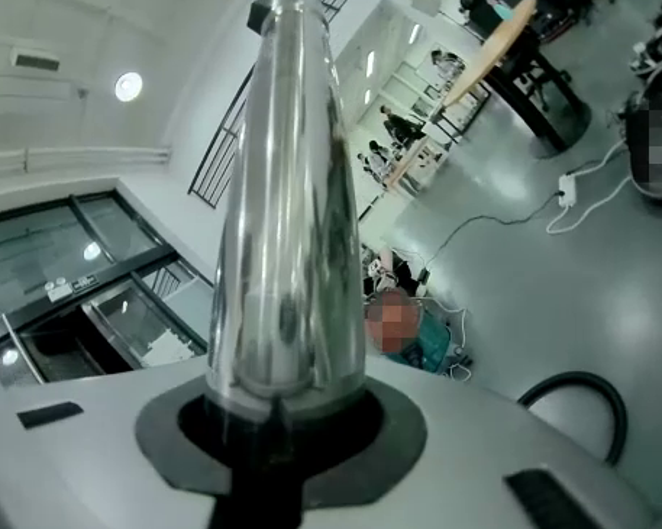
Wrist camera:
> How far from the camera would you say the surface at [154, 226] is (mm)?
Roughly 2997 mm
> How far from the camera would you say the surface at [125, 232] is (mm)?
Roughly 2705 mm
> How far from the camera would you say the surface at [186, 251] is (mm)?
Roughly 3098 mm
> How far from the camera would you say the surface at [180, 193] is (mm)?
Roughly 3800 mm
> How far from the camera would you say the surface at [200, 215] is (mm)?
Roughly 3825 mm
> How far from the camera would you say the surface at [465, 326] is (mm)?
Roughly 1141 mm
